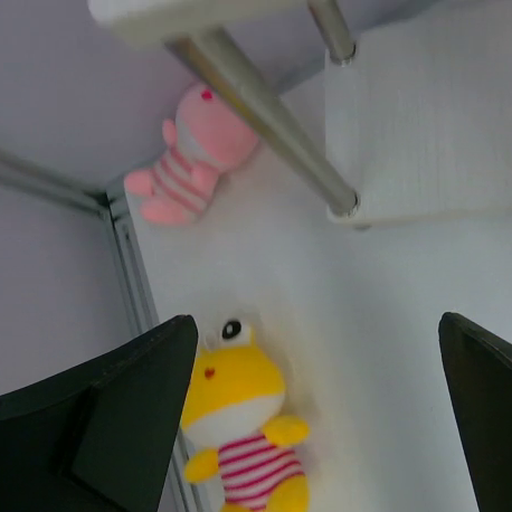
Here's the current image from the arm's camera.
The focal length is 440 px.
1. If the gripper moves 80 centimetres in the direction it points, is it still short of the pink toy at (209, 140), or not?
nope
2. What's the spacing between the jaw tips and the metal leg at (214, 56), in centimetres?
12.6 centimetres
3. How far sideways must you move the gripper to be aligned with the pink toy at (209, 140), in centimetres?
11.6 centimetres to the left
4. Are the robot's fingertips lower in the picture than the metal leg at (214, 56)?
yep
